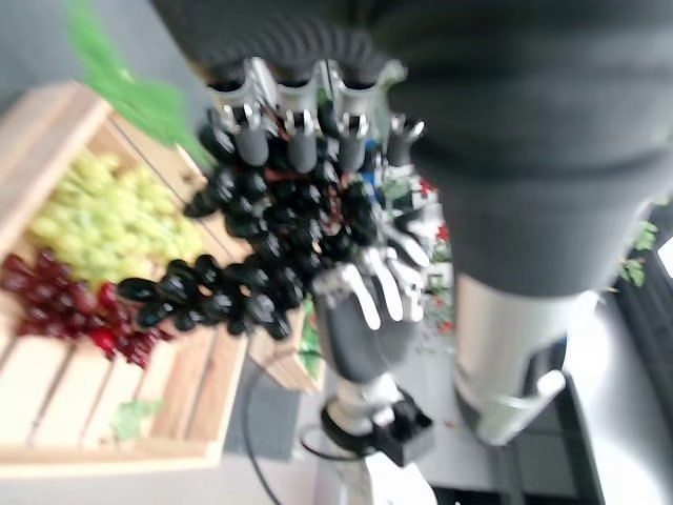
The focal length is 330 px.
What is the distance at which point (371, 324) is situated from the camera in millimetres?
199

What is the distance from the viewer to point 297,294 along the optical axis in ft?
0.604

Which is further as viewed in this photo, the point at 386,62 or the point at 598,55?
the point at 386,62

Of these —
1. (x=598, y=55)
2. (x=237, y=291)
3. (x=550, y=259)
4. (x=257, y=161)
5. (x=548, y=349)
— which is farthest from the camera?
(x=237, y=291)

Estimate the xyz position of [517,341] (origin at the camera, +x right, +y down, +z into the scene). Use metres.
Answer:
(0.044, 0.018, 0.084)

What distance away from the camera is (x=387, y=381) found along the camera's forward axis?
0.250 metres

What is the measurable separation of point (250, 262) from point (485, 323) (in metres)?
0.132

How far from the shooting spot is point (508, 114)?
0.051m

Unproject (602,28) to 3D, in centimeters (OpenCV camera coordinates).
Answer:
(3.2, -3.0, 4.1)

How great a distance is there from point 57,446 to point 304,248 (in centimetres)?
42.6

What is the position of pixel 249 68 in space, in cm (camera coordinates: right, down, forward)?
(-2.9, -6.2, 10.2)

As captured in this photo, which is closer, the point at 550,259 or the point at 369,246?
the point at 550,259

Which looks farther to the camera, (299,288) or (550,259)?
(299,288)

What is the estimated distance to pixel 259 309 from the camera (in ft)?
0.585

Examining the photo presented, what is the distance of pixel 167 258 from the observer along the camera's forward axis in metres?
0.549

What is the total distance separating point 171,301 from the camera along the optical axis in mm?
178

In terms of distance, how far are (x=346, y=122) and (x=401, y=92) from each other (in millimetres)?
69

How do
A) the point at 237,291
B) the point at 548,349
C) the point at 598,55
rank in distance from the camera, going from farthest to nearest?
the point at 237,291
the point at 548,349
the point at 598,55

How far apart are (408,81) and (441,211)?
0.087 feet

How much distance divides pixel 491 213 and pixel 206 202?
144 mm

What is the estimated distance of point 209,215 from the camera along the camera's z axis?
174 mm

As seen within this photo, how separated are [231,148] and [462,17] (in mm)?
129

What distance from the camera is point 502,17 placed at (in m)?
0.045
